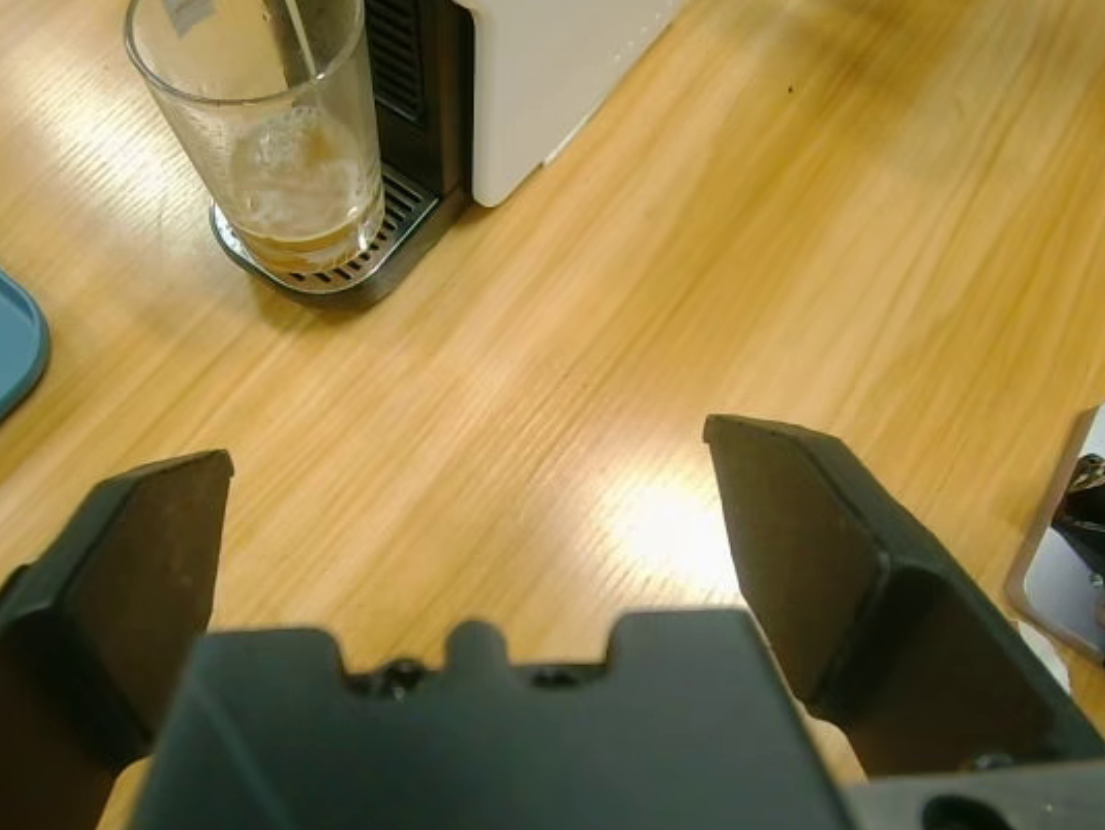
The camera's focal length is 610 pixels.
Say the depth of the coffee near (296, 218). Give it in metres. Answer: Along the camera's viewing axis, the coffee near (296, 218) is 0.224 m out.
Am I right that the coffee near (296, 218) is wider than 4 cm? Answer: yes
